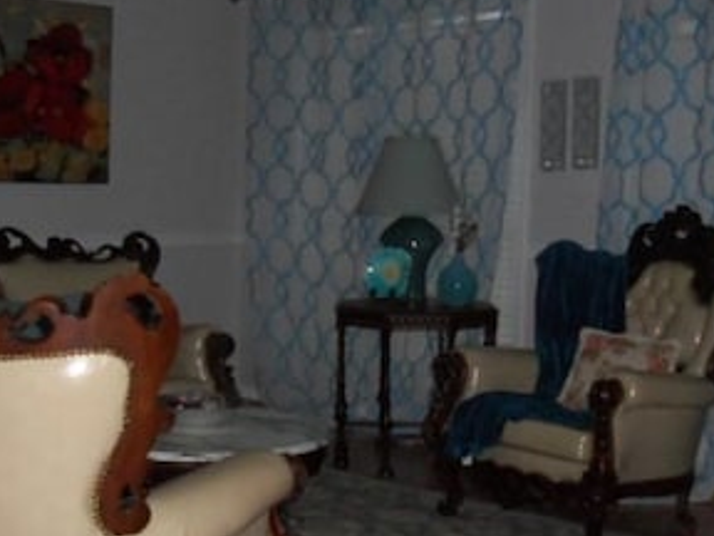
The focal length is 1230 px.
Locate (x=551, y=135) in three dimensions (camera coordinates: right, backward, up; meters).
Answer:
(0.90, -5.79, 0.61)

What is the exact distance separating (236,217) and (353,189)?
98cm

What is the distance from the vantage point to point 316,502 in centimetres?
479

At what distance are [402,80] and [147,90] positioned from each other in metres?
1.47

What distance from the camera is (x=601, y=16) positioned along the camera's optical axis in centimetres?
560

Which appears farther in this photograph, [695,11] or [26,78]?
[26,78]

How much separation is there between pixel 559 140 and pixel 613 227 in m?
0.60

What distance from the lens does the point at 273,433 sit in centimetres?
349

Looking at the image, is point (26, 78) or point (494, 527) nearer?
point (494, 527)

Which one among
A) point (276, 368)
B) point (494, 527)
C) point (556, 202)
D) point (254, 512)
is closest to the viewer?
point (254, 512)

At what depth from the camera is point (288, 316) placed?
6.84 metres

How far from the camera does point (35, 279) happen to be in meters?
5.17

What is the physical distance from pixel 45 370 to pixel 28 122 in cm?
452

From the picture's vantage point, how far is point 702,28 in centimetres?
509

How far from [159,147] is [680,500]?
11.6 ft

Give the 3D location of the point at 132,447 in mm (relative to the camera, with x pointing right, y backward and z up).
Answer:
(-373, -2020, -299)

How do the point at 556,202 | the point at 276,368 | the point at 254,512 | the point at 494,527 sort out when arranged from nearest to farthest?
the point at 254,512 < the point at 494,527 < the point at 556,202 < the point at 276,368

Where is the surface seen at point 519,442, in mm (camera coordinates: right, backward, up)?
(580, -4481, -629)

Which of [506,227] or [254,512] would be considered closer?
[254,512]

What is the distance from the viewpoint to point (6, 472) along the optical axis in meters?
1.99

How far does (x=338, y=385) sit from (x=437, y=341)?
2.07ft

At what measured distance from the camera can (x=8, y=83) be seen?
20.2 feet

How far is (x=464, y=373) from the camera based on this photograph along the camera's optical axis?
4791mm
